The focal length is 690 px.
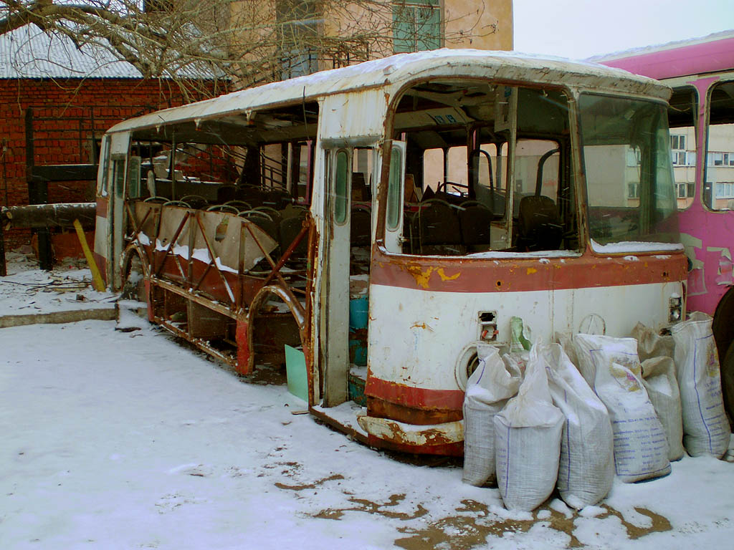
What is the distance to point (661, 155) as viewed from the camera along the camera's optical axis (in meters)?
4.75

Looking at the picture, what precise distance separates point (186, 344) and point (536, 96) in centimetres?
469

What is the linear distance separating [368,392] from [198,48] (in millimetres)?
8987

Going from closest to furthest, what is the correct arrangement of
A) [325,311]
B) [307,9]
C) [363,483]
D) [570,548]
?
[570,548] < [363,483] < [325,311] < [307,9]

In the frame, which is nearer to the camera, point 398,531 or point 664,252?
point 398,531

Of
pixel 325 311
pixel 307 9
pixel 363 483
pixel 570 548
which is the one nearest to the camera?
pixel 570 548

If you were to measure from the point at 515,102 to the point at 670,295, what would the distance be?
1.64 m

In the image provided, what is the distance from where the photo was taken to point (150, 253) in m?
8.09

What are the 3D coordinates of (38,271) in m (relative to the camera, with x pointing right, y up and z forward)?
(-6.13, 0.07, 12.94)

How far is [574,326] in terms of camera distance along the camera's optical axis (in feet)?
13.8

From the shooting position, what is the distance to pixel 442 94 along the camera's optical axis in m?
5.48

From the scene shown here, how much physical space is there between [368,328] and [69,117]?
1255 cm

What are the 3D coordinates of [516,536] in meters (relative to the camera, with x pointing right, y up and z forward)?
(0.71, -1.25, 3.32)

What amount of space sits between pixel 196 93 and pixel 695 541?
1301cm

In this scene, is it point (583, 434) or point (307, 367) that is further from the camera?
point (307, 367)

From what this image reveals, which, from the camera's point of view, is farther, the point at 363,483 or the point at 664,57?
the point at 664,57

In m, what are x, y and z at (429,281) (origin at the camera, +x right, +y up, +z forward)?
(0.35, -0.04, 3.97)

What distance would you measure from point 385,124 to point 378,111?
4.5 inches

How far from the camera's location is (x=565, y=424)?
11.8 feet

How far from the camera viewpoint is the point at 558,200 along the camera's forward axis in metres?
5.26

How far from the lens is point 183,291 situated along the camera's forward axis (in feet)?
23.0

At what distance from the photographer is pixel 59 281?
37.7ft

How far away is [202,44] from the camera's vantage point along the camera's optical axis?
39.4ft
